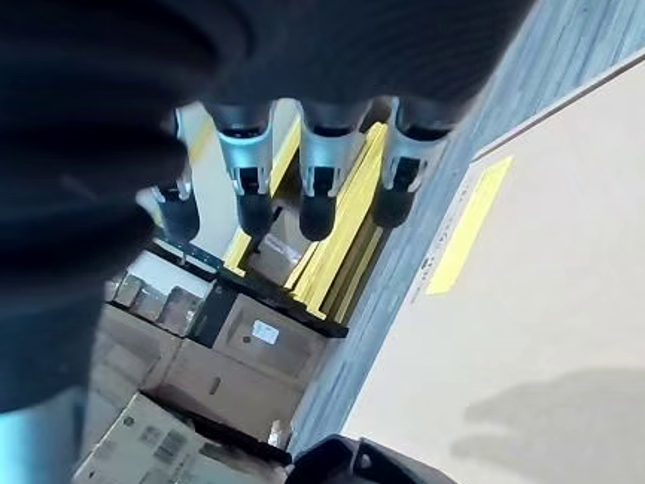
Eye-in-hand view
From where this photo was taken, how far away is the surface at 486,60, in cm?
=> ~10 cm.
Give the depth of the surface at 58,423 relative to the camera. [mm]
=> ~63 mm.
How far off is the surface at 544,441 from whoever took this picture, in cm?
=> ~20 cm.
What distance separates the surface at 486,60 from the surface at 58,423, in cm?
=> ~10 cm.
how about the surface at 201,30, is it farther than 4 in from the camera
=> No.
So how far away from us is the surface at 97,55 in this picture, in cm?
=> ~5 cm.
